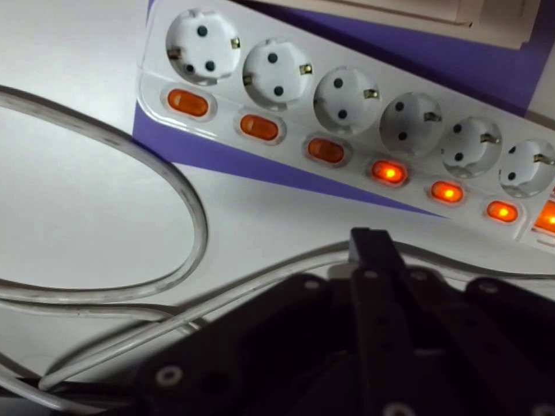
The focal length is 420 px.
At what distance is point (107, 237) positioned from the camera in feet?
0.997

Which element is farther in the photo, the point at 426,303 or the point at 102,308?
the point at 102,308

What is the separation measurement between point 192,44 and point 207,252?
143 millimetres

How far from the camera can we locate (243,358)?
0.093 m

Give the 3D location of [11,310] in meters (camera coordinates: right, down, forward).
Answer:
(-0.191, 0.074, 0.314)

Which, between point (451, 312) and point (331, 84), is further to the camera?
point (331, 84)

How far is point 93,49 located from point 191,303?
7.31 inches

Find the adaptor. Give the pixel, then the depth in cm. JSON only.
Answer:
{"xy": [371, 138], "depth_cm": 25.1}

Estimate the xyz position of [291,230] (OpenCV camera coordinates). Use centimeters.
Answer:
(1.0, 1.7, 31.2)

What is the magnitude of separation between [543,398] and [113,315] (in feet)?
0.988

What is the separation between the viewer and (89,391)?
1.127ft

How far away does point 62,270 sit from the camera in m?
0.311

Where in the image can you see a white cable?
(270, 282)

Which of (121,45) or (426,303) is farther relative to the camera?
(121,45)

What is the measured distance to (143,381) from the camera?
0.082 metres

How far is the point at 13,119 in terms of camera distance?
0.892 feet

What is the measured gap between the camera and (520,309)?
0.108 metres

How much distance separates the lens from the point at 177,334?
331mm

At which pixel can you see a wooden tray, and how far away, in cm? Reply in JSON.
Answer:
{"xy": [492, 21], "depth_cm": 24.2}

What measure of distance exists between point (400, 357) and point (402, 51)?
9.31 inches
